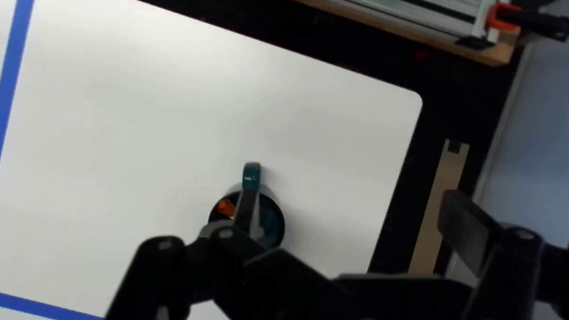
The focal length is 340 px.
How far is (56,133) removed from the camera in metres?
0.51

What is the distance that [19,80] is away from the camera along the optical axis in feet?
1.65

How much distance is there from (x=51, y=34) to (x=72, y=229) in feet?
0.98

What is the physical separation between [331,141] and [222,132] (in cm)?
17.2

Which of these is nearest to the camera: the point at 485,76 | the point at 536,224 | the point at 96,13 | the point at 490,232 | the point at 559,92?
the point at 490,232

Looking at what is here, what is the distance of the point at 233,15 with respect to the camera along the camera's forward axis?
4.235ft

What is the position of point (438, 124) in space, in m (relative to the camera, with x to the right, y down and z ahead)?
(0.630, -0.147, 1.383)

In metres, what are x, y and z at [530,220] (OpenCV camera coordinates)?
(0.800, 0.197, 1.104)

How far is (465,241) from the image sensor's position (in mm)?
136

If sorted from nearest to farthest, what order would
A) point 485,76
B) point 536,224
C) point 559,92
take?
point 536,224, point 559,92, point 485,76

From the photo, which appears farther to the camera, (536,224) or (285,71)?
(536,224)

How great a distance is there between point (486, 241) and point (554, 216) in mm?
1174

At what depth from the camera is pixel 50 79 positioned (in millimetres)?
504

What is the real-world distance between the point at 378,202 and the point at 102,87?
1.537 feet

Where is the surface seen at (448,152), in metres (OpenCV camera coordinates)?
(0.673, -0.030, 1.394)

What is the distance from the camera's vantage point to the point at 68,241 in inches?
21.08

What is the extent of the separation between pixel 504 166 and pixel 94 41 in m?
1.38

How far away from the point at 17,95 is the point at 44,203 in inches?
6.61

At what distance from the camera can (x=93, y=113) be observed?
0.51 meters

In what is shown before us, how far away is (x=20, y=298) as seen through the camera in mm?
542

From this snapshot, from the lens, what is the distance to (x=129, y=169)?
1.729 ft

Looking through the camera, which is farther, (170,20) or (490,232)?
(170,20)

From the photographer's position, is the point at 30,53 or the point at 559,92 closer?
the point at 30,53
